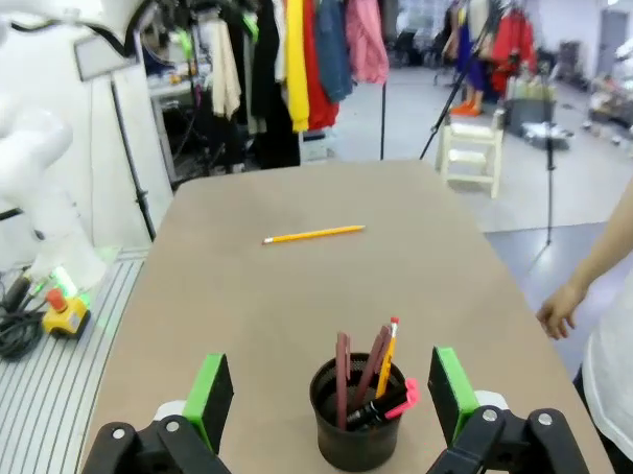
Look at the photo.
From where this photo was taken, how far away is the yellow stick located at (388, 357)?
31.8 cm.
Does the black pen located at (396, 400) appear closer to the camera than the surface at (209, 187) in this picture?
Yep.
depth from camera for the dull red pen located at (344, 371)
31.7 cm.
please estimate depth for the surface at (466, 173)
280.0 cm.
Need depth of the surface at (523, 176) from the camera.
284.7 cm.
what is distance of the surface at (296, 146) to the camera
202.9 cm.
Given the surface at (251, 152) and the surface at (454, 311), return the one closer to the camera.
The surface at (454, 311).
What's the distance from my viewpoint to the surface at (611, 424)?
38.0 cm.
